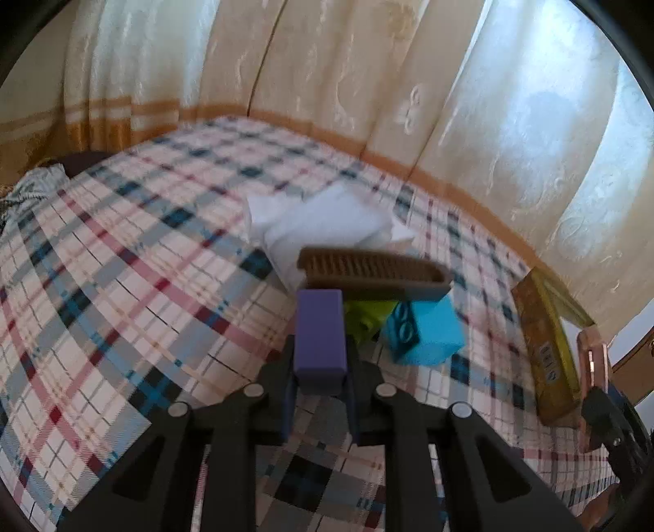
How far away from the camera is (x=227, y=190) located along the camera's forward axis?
217mm

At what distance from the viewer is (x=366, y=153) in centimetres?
36.4

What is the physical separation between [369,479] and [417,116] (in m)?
0.413

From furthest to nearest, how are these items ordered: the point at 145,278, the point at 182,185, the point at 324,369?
the point at 182,185 → the point at 145,278 → the point at 324,369

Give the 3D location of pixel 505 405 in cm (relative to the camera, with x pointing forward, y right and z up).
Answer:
(14.7, 15.6, -10.5)

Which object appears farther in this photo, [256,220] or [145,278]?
[256,220]

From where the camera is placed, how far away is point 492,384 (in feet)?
0.520

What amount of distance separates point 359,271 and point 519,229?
40.1 cm

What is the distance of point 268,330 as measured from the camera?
0.140 m

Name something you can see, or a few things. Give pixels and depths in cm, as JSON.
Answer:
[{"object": "plaid-covered bed", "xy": [122, 253], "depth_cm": 13.7}, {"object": "cyan studded brick", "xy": [424, 331], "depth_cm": 13.2}, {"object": "white tissue pack", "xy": [327, 221], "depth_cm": 15.2}, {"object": "brown ribbed comb", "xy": [368, 271], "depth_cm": 12.7}, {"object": "lime-green toy brick", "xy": [363, 316], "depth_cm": 12.9}, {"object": "purple rectangular block", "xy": [320, 339], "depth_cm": 9.6}]

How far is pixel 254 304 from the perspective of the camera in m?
0.148

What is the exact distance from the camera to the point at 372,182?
1.076 ft

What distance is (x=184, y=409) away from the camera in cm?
6.6

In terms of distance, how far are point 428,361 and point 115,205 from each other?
28.3 centimetres

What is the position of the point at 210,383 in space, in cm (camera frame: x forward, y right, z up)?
(10.9, -5.5, -5.2)

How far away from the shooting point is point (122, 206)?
0.538ft

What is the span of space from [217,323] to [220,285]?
0.089 ft

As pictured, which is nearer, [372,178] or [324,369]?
[324,369]
